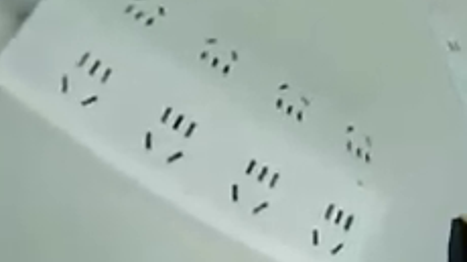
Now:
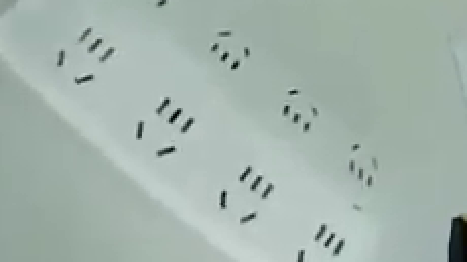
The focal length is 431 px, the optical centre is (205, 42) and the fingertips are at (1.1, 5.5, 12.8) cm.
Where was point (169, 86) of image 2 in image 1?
[168, 96]
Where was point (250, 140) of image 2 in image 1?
[250, 135]
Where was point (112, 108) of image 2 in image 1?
[119, 124]
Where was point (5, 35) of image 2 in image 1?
[7, 68]
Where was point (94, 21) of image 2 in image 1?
[90, 45]
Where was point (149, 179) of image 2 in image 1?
[161, 184]
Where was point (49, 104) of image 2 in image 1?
[59, 127]
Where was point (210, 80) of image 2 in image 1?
[204, 86]
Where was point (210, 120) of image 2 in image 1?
[210, 123]
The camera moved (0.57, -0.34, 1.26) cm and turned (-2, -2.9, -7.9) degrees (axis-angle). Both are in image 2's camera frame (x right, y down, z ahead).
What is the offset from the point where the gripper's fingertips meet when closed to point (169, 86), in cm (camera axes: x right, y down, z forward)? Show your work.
Same point in image 1: (168, 96)
Lens distortion: small
Without the rotation = (168, 96) rotated by (2, 2.9, 7.9) degrees = (184, 77)
Shift in x = 184 - 169 = 15 px
Pixels from centre = 184 - 205 = -21 px
Depth = (focal length * move right - pixels from centre * move ahead) / shift = (431 * 0.57 - (-21) * 1.26) / 15 = (245.67 - (-26.46)) / 15 = 272.13 / 15 = 18.1 cm
Right of the camera = (x - centre x) * depth / focal length = (169 - 205) * 18.1 / 431 = -1.5 cm
Down from the camera = (y - centre y) * depth / focal length = (86 - 42) * 18.1 / 431 = 1.8 cm
From the fingertips = (right, down, depth) - fingertips = (-1.5, 1.8, 18.1) - (1.1, 5.5, 12.8) = (-2.6, -3.7, 5.3) cm
Between the fingers? no
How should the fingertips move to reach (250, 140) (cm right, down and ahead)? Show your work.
Same point in image 1: (250, 135)
Lens distortion: small
Without the rotation = (250, 135) rotated by (2, 2.9, 7.9) degrees = (260, 127)
Shift in y = 127 - 140 = -13 px
Pixels from centre = 127 - 42 = 85 px
Depth = (focal length * move down - pixels from centre * move ahead) / shift = (431 * (-0.34) - 85 * 1.26) / (-13) = (-146.54 - 107.1) / (-13) = -253.64 / (-13) = 19.5 cm
Right of the camera = (x - centre x) * depth / focal length = (250 - 205) * 19.5 / 431 = 2.0 cm
Down from the camera = (y - centre y) * depth / focal length = (140 - 42) * 19.5 / 431 = 4.4 cm
From the fingertips = (right, down, depth) - fingertips = (2.0, 4.4, 19.5) - (1.1, 5.5, 12.8) = (0.9, -1.1, 6.7) cm
Between the fingers? no
